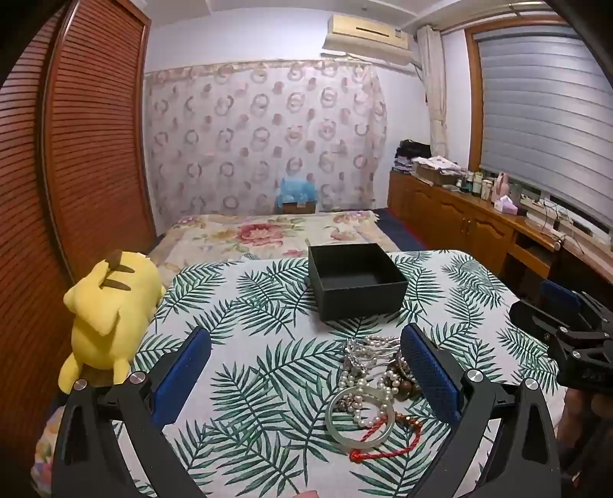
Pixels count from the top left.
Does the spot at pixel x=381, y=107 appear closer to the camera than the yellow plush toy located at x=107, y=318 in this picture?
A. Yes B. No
B
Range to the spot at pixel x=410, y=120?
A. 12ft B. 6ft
B
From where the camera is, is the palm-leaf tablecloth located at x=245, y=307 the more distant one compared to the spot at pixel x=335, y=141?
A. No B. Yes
A
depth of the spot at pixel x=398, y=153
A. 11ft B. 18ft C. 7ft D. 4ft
C
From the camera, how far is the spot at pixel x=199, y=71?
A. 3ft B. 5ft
B
